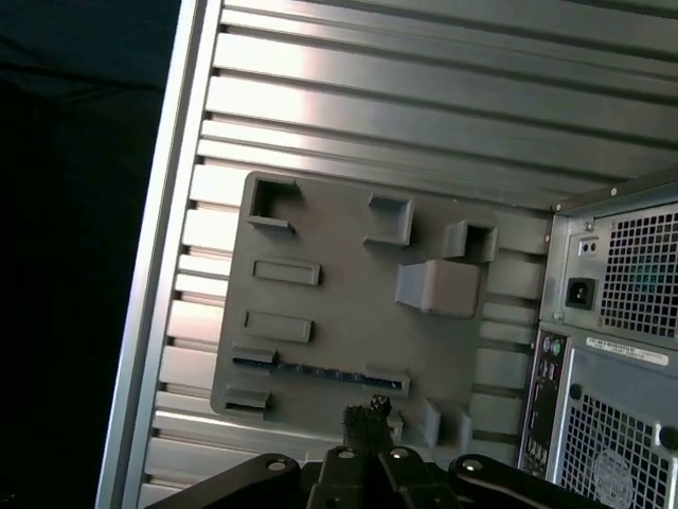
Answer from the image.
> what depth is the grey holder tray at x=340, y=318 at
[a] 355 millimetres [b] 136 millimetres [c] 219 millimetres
a
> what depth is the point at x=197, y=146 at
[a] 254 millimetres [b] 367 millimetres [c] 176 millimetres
b
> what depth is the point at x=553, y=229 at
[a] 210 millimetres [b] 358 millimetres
b
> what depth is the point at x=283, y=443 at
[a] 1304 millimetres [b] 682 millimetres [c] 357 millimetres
c
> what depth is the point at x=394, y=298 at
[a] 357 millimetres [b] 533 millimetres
a
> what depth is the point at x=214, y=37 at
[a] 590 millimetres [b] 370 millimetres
b
